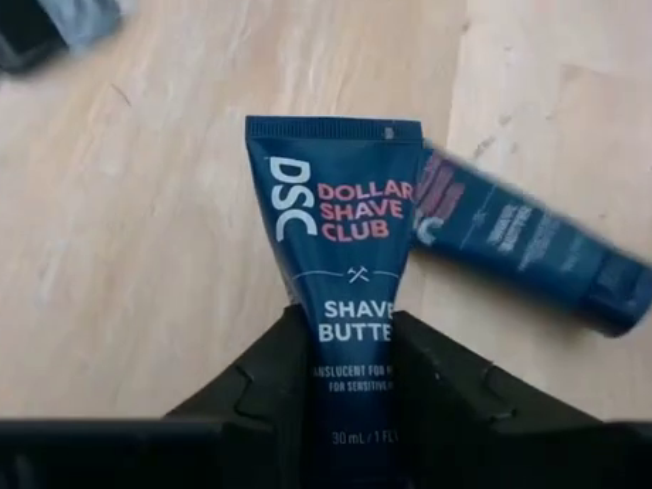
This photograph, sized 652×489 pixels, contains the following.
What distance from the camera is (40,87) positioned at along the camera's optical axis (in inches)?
6.67

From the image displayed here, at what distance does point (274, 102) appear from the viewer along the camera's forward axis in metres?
0.18

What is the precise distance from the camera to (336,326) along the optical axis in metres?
0.09

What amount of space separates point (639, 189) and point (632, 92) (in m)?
0.05

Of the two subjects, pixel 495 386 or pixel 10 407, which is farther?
pixel 10 407

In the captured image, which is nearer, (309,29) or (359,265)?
(359,265)

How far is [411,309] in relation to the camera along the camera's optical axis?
0.534ft

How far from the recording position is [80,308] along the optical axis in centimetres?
14.5

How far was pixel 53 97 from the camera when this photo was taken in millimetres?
169

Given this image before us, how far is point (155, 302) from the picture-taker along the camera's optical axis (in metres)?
0.15

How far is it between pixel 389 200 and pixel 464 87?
0.395 feet

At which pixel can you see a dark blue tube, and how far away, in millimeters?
[338, 231], 99 millimeters

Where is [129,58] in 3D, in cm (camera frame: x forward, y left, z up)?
(17.9, 7.9, 7.5)

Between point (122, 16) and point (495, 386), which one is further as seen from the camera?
point (122, 16)

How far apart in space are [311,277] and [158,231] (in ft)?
0.28

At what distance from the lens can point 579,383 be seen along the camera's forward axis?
0.536ft

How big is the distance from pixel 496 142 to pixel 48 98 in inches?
7.01

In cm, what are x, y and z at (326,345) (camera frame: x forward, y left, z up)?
(9.0, 0.0, -2.0)
